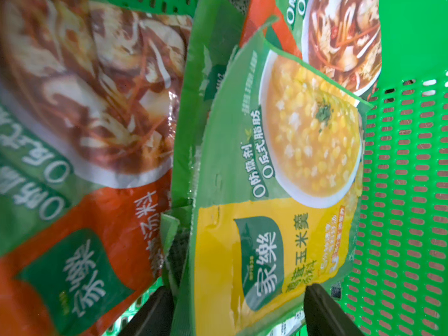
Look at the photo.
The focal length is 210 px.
Prompt: I'm trying to aim at the yellow corn packet at (276, 176) — tell me the sideways and up/down shift.
Options: right by 1.4 cm, up by 4.6 cm | right by 1.4 cm, down by 4.6 cm
Response: right by 1.4 cm, up by 4.6 cm

Prompt: how far r the fingers from the red-labelled packet at (0, 286)
Options: 35.0 cm | 16.7 cm | 73.3 cm | 8.0 cm
Response: 8.0 cm

Prompt: What is the remaining forward travel for the fingers to reach the yellow corn packet at (276, 176)?
Options: 4.3 cm | 1.3 cm | 2.3 cm | 7.9 cm
Response: 2.3 cm

